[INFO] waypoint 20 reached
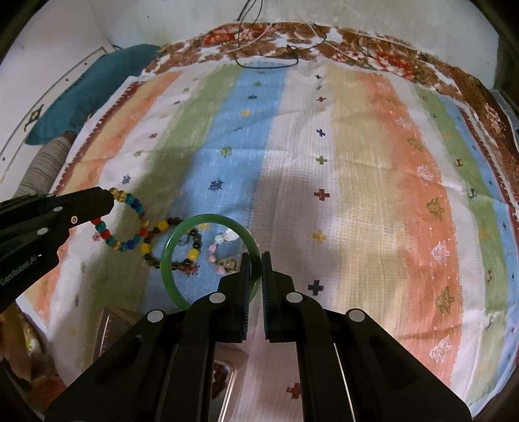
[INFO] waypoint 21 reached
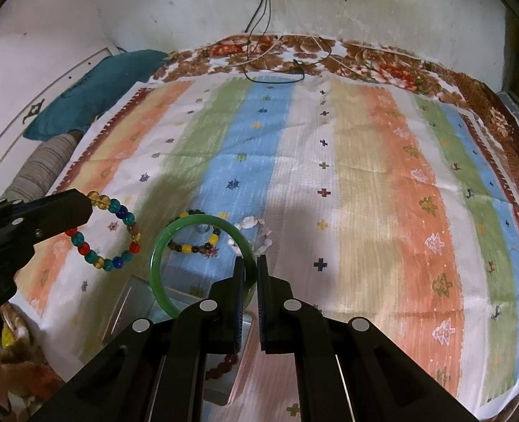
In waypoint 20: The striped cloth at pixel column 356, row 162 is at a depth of 0.258 metres.
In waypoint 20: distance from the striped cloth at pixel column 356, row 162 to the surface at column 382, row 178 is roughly 0.046 metres
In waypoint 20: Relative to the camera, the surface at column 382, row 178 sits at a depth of 0.242 metres.
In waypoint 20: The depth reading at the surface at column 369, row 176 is 0.245 metres.
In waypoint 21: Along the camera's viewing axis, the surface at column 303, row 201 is 0.305 metres out.
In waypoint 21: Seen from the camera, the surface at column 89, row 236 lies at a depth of 0.299 metres.
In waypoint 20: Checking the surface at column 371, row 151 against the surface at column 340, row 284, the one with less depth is the surface at column 340, row 284.
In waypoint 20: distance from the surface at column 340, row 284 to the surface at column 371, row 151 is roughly 0.208 metres
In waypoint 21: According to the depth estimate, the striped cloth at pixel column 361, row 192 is 0.305 metres from the camera.
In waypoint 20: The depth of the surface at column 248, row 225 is 0.234 metres.
